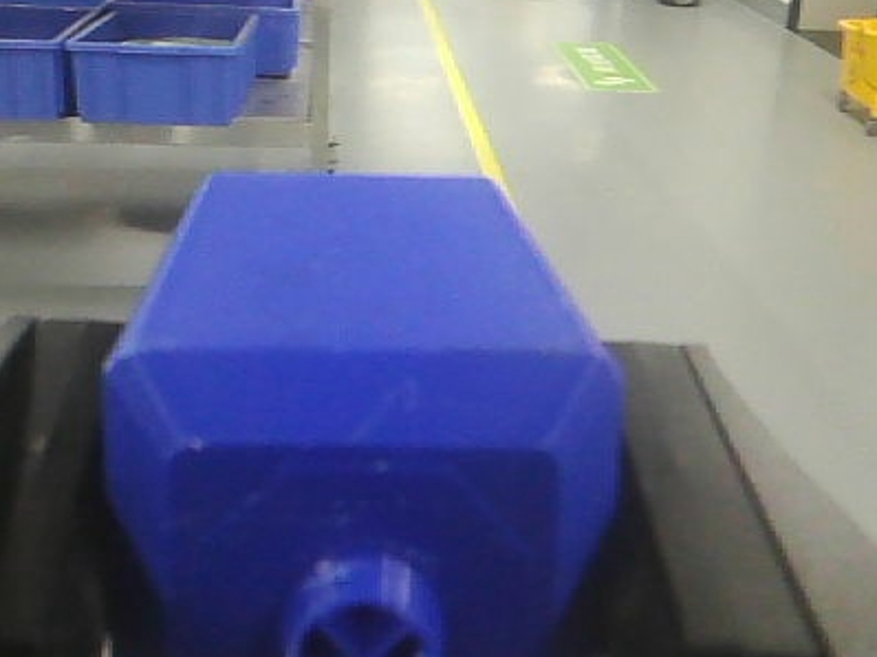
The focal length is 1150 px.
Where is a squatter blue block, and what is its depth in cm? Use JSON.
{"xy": [353, 329], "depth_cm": 9.1}
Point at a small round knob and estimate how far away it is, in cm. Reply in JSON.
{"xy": [364, 651], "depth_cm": 8.2}
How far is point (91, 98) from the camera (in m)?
2.21
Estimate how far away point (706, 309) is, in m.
2.38
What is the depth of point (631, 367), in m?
0.10
